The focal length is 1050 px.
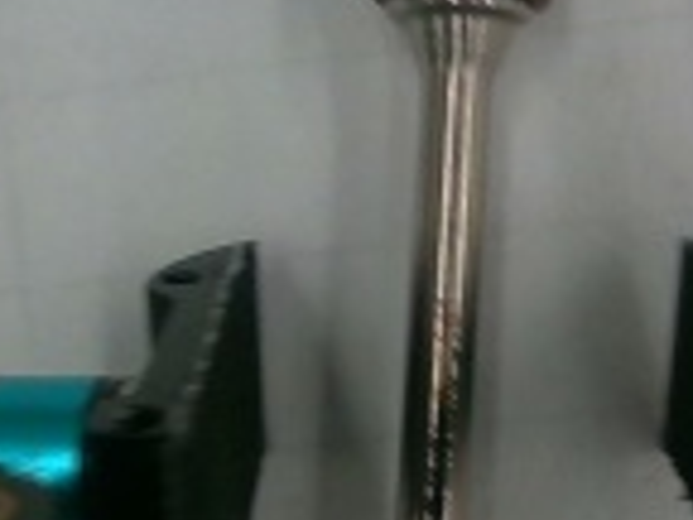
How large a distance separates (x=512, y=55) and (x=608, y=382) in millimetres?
34

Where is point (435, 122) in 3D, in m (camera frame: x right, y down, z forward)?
(0.008, -0.013, 0.099)

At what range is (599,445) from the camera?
0.337 feet

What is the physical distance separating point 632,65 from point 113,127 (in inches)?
2.03

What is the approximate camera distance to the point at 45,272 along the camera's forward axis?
10.5 cm

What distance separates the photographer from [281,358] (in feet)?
0.340

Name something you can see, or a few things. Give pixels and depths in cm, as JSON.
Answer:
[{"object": "thin metal shaft", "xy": [445, 435], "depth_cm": 8.4}]

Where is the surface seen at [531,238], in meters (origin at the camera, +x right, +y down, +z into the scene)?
(0.018, -0.002, 0.103)

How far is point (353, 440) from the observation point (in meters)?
0.103

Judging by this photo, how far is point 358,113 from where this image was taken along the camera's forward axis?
0.104 metres

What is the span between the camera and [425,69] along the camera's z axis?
0.329 ft

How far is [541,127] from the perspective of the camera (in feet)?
0.339

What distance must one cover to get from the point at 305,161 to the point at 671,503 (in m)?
0.049

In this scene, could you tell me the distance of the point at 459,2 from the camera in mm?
96
